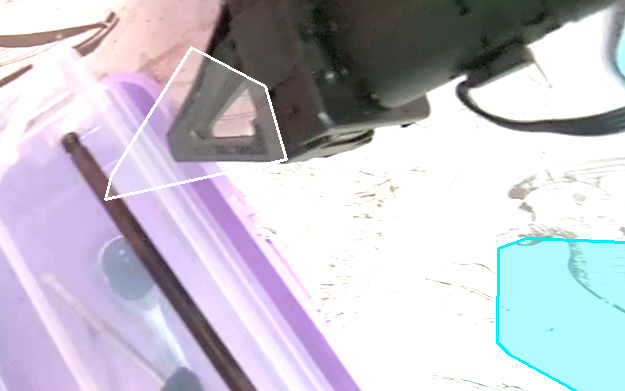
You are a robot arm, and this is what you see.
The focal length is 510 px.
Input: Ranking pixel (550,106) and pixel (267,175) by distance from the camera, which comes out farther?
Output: pixel (550,106)
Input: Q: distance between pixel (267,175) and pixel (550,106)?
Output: 18.6 cm
